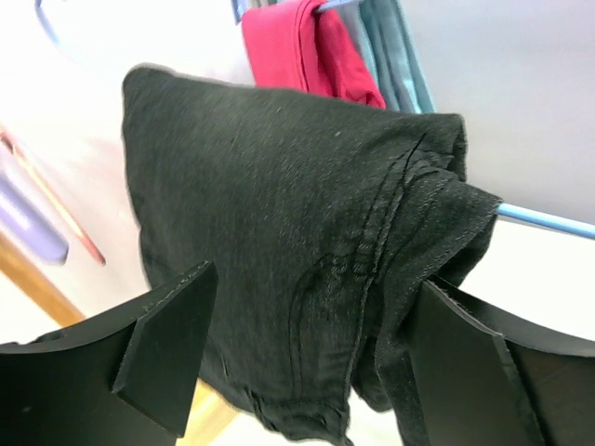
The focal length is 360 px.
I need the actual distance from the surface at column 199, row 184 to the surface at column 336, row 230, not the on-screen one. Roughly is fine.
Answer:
3 inches
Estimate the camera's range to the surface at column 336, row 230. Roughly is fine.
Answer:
5 inches
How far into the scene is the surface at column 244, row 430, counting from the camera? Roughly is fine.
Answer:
17 inches
